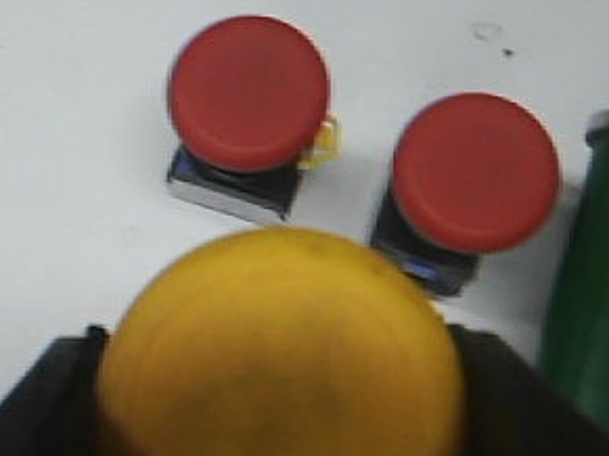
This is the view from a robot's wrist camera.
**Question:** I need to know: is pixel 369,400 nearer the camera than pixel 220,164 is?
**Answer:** yep

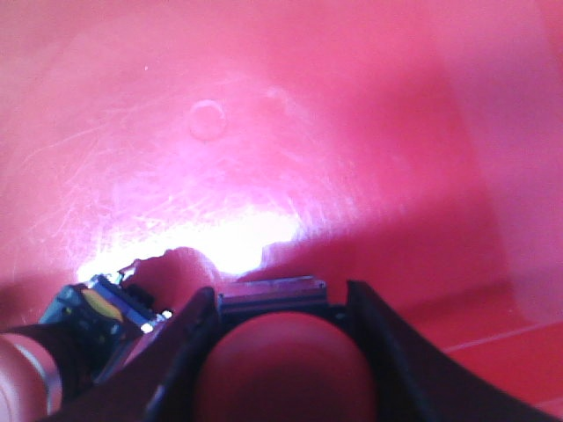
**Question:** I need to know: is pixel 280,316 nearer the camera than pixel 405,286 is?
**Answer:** yep

